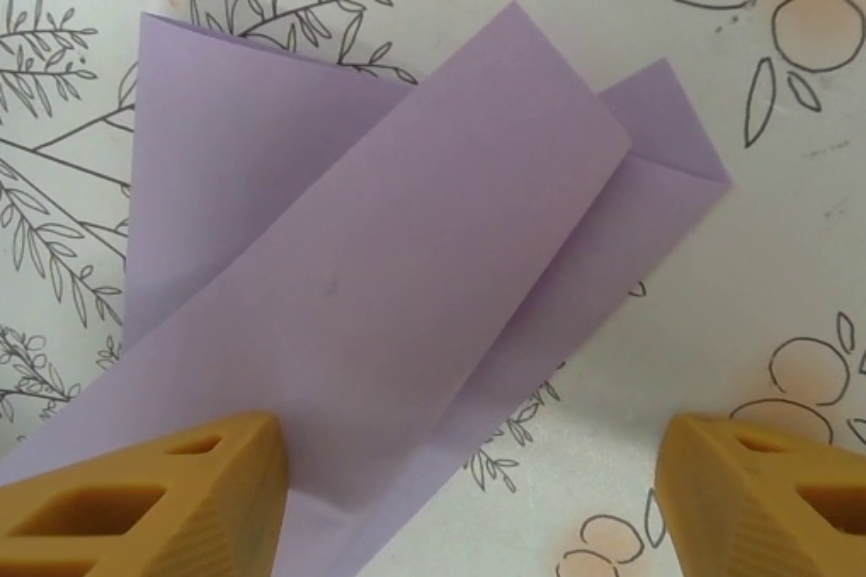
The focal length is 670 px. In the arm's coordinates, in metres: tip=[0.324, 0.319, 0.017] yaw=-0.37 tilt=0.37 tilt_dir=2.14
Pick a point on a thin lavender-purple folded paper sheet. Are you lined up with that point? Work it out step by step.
Thin lavender-purple folded paper sheet: pixel (375, 286)
Spot straight below the gripper: (489, 425)
Error right in the image ≈ -0.012 m
Error up in the image ≈ 0.024 m
Image right, in the arm's axes = (cos(yaw), sin(yaw)) = (cos(-0.37), sin(-0.37)) = (0.932, -0.362)
Image up, in the arm's axes = (-sin(yaw), cos(yaw)) = (0.362, 0.932)
Move = error right · image right + error up · image up = -0.012 · (0.932, -0.362) + 0.024 · (0.362, 0.932) = (-0.002, 0.027) m
Target = tip + move = (0.324, 0.319) + (-0.002, 0.027) = (0.322, 0.346) m
Length of the move = √((-0.002)² + 0.027²) = 0.027 m
Lined up (within 0.02 m)? 0.027 ≥ 0.02, so no
